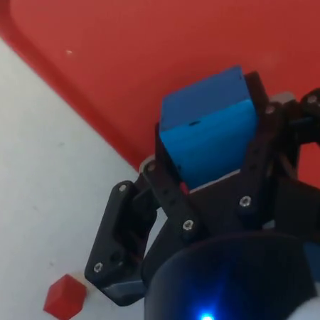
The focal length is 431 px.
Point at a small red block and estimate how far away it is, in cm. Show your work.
Position in the image: (64, 297)
Opposite edges: (50, 288), (81, 308)
Size in the image = √((81 − 50)² + (308 − 288)²) = 37 px
Actual size ≈ 4.0 cm
Depth = focal length × actual size / size in the image = 431 × 4.0 / 37 = 46.6 cm
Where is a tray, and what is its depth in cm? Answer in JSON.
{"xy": [108, 58], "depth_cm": 32.9}
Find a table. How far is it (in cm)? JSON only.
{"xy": [1, 193], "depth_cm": 39.8}
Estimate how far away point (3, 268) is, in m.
0.445
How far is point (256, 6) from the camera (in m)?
0.309
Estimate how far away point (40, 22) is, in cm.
31.6
